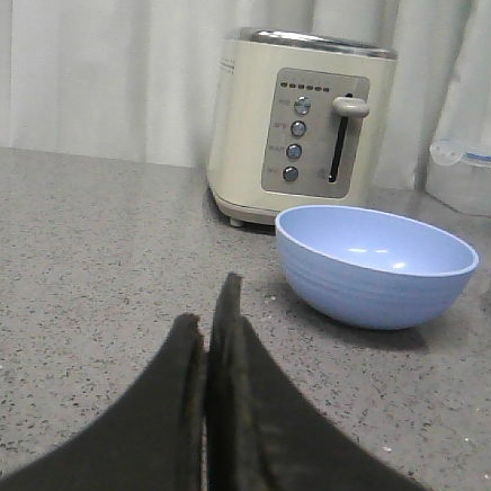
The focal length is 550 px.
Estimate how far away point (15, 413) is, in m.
0.250
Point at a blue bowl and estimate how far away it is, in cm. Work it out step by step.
Pixel: (377, 270)
Edge pixels: (277, 245), (460, 291)
Span in pixels = √((460 - 277)² + (291 - 245)²) = 189 px
Actual span ≈ 11.3 cm
Distance from the camera = focal length · actual span / span in pixels = 550 · 11.3 / 189 = 32.9 cm
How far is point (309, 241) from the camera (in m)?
0.423
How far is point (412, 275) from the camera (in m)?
0.316
